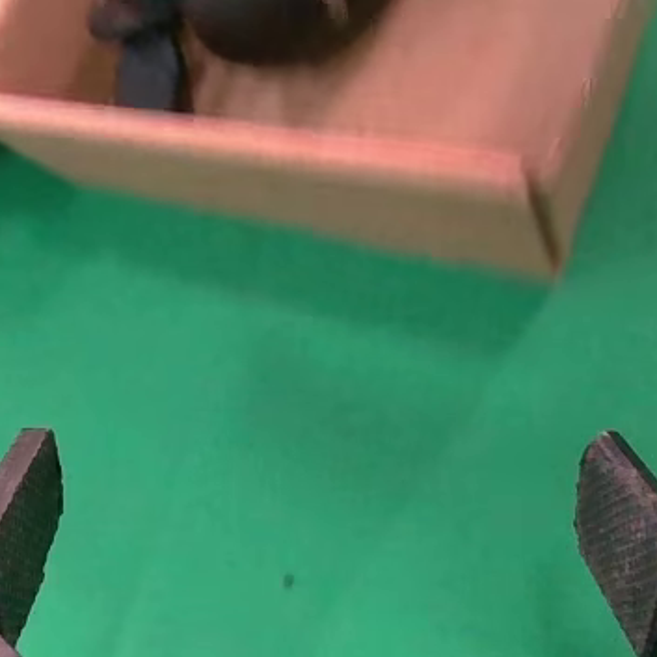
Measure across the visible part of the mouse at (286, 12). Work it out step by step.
Physical size ≈ 6.0 cm
Opposite edges: (185, 12), (380, 12)
Size in pixels = 380 − 185 = 195 px
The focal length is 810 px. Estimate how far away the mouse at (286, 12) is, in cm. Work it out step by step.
Distance from the camera = focal length × physical size / size in pixels = 810 × 6.0 / 195 = 24.9 cm
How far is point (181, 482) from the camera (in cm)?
24.7
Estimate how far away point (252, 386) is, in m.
0.24
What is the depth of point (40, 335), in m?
0.28
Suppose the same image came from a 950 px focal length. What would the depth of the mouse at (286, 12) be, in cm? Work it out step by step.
Distance from the camera = focal length × physical size / size in pixels = 950 × 6.0 / 195 = 29.2 cm
